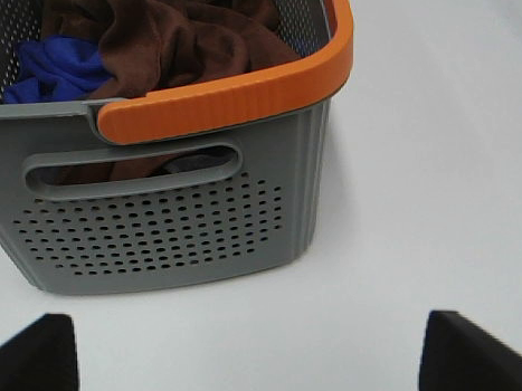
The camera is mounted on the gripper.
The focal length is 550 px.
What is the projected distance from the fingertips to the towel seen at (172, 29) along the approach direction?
The towel seen at (172, 29): 35.4 cm.
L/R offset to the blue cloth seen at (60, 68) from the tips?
15.2 cm to the left or so.
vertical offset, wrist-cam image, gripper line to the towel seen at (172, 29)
It's 4.8 cm up.
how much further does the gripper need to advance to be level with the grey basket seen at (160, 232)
23.1 cm along the approach axis.
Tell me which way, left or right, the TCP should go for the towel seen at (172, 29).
Left, that's it.
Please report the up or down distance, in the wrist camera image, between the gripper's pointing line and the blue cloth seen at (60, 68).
Nudge it 1.6 cm up.
